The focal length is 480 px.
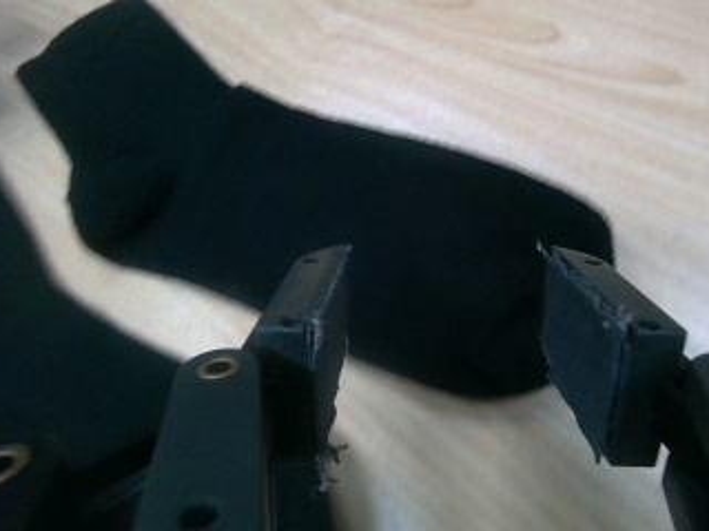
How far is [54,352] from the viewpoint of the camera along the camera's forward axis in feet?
0.591

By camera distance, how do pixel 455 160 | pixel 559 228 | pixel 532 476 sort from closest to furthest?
pixel 532 476, pixel 559 228, pixel 455 160

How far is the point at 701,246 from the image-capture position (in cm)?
14.3

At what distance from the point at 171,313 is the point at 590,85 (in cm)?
17.8

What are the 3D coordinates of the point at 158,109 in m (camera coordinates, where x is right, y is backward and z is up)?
(-0.084, -0.217, 0.068)

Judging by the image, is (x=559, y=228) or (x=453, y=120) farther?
(x=453, y=120)

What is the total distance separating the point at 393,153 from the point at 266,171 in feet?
0.163

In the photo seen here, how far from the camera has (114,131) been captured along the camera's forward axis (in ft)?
0.713

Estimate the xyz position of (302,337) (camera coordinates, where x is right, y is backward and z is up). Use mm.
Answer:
(-8, -73, -11)

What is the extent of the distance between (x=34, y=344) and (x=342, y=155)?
0.429 feet

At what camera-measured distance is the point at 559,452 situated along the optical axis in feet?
0.430

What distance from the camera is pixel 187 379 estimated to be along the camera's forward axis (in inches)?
2.69

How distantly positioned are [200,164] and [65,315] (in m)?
0.075

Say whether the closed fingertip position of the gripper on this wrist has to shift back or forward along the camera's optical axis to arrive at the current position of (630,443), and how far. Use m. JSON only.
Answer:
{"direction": "back", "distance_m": 0.039}

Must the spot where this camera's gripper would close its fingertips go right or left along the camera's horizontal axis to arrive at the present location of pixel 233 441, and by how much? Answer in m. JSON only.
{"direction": "left", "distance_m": 0.033}

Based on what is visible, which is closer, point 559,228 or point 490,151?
point 559,228

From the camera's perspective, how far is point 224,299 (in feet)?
0.577

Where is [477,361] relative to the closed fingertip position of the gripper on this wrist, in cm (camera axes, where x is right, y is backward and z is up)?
(1.8, -3.2, -2.3)

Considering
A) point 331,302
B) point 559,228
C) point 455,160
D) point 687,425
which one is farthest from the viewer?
point 455,160

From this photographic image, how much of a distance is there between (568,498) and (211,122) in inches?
7.48

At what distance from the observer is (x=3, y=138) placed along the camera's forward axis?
0.784 ft

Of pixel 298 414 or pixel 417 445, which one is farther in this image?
pixel 417 445

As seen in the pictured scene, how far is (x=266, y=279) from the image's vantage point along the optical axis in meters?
0.174

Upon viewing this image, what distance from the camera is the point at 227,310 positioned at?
0.174 metres

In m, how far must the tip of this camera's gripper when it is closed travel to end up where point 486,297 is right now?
0.041

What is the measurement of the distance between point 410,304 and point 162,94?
150 millimetres

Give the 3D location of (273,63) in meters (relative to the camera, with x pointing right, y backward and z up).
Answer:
(-0.036, -0.219, 0.091)
